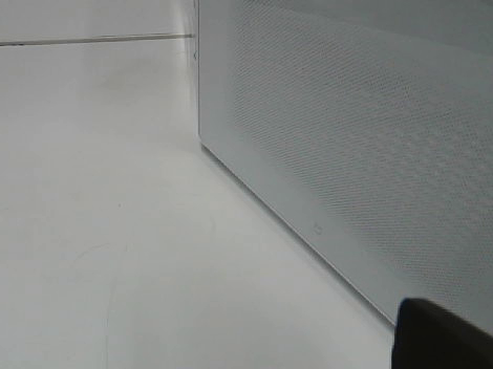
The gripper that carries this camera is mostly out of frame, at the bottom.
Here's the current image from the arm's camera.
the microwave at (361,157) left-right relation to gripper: right
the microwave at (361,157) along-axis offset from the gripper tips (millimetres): 242
